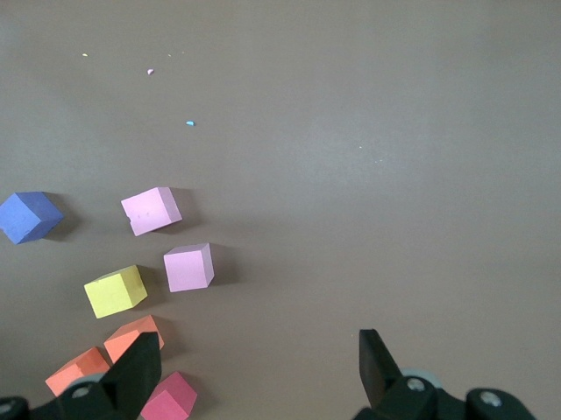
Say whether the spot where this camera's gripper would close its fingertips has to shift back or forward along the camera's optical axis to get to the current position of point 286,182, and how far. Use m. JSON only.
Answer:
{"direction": "forward", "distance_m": 0.410}

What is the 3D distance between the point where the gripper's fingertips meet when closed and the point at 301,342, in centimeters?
46.8

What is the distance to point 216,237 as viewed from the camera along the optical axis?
23.00 inches

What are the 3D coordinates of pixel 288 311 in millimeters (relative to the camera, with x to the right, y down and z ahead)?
(11, 174, 592)

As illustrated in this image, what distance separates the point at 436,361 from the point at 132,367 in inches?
24.20

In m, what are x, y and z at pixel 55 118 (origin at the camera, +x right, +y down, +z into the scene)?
(-0.385, -0.158, 0.570)

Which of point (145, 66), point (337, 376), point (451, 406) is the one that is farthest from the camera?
point (337, 376)

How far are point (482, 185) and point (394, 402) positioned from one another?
1.882 feet

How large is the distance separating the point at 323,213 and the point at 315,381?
0.30m

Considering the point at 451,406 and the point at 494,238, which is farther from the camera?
the point at 494,238

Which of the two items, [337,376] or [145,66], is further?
[337,376]

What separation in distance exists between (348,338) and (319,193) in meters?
0.26

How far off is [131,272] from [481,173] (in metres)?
0.61

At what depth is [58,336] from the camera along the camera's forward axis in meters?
0.60

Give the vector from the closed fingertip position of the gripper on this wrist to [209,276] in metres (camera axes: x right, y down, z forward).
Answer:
(-0.108, 0.045, 0.383)

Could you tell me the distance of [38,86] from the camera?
1.856 feet

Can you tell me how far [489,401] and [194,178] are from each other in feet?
1.76

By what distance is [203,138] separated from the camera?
570 millimetres

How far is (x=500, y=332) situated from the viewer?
0.59 m

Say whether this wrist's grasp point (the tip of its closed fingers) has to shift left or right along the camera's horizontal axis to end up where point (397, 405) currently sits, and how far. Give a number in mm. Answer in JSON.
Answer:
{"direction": "right", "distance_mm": 43}

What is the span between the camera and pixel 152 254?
0.59 meters

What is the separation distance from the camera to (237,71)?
0.56 metres

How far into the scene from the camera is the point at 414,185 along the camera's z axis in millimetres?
572

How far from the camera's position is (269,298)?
59.1 centimetres

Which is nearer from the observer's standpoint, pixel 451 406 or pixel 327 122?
pixel 451 406

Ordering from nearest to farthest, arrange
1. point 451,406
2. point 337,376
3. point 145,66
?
point 451,406 < point 145,66 < point 337,376

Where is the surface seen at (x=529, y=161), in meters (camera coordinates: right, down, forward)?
(0.417, -0.084, 0.566)
